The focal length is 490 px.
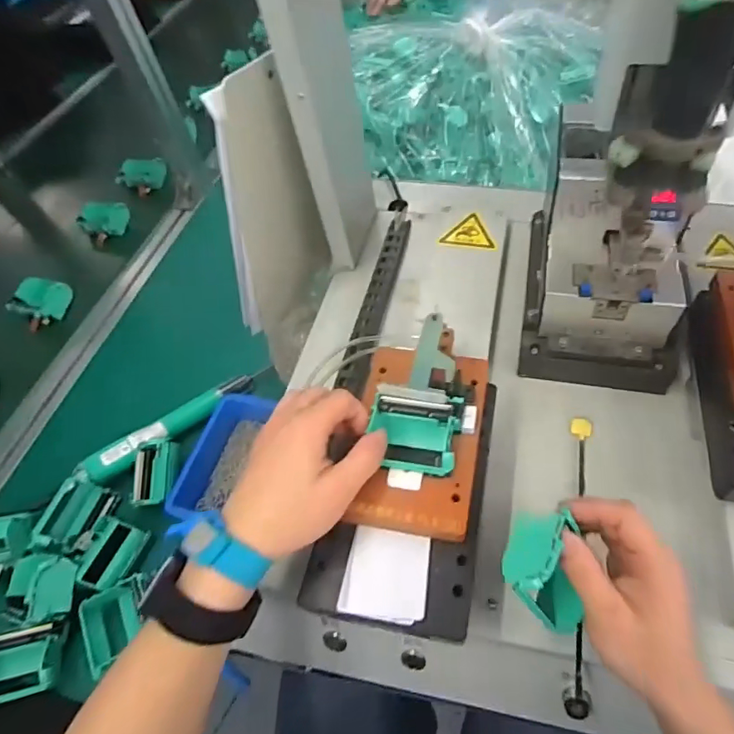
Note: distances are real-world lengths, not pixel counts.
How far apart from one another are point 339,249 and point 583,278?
30.0cm

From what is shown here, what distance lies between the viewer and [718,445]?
1.255ft

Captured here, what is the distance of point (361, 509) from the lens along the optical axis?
1.201 ft

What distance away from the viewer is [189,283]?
0.91m

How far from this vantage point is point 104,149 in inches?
47.74

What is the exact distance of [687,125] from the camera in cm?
26.5

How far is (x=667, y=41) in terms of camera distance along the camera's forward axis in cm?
24.6

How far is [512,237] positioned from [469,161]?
295mm

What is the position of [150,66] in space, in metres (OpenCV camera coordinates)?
(-0.325, -0.465, 0.772)

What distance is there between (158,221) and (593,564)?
0.95 metres

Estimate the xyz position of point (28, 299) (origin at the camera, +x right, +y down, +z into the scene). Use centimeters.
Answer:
(-51.4, -11.0, 83.4)

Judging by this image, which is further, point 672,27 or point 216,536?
point 216,536

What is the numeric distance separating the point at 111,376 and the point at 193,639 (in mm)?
578

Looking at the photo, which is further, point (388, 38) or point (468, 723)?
point (388, 38)

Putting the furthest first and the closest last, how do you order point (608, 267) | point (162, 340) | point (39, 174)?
1. point (39, 174)
2. point (162, 340)
3. point (608, 267)

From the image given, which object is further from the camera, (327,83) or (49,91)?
(49,91)

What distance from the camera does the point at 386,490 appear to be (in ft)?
1.22

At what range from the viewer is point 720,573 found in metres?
0.37

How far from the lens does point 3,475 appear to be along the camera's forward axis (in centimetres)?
69.3

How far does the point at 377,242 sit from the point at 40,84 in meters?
1.03

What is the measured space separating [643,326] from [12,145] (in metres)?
1.34

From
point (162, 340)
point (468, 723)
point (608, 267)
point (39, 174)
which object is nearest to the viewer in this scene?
point (608, 267)

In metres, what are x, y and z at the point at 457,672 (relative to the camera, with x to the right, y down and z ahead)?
(0.080, 0.254, 0.428)
